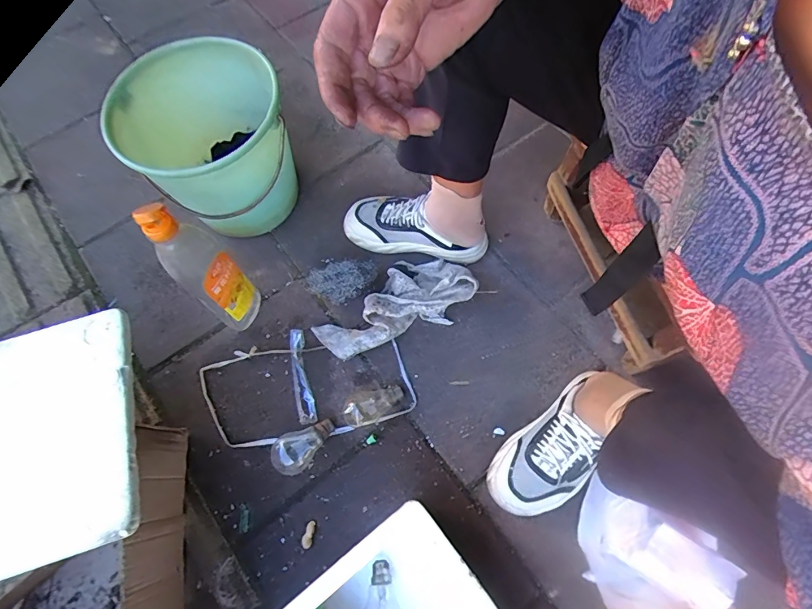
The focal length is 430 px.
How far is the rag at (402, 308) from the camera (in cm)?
69.7
